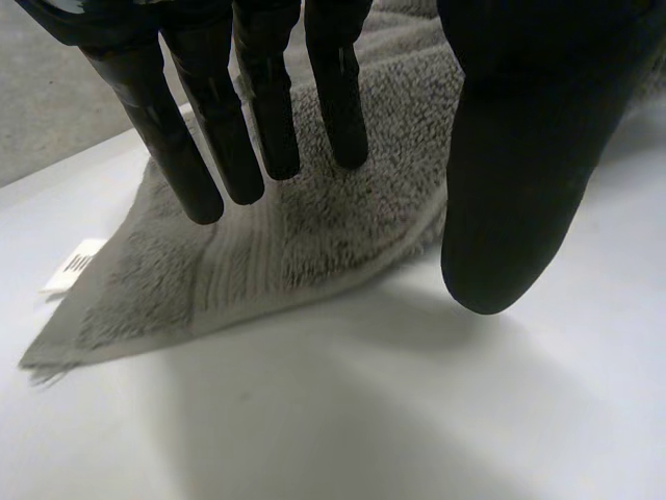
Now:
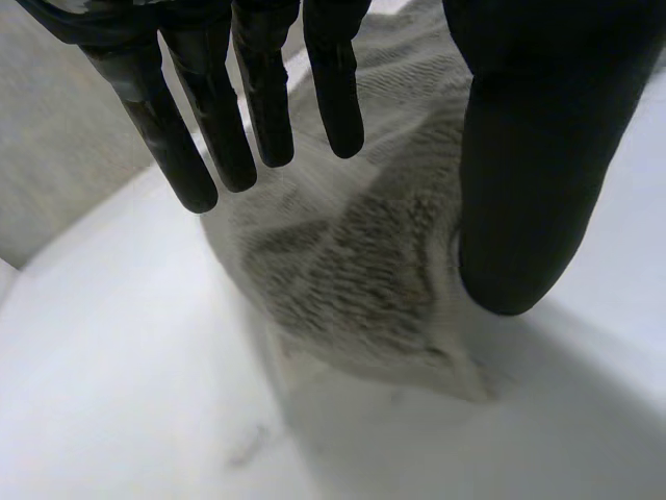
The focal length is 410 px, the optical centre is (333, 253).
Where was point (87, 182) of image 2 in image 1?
out of view
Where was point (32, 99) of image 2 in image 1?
out of view
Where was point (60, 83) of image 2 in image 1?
out of view
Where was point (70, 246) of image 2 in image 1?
out of view
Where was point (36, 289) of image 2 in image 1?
out of view
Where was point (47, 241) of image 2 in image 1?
out of view
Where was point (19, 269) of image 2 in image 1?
out of view
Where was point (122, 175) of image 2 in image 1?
out of view
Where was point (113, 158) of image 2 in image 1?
out of view
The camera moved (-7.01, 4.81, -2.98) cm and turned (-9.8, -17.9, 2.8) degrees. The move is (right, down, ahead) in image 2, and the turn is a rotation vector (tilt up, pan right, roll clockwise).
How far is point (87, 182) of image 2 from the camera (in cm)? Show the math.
In image 1: out of view, so can't triangulate
Depth ~ 59.3 cm
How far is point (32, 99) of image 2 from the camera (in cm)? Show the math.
In image 1: out of view, so can't triangulate
Depth ~ 53.1 cm
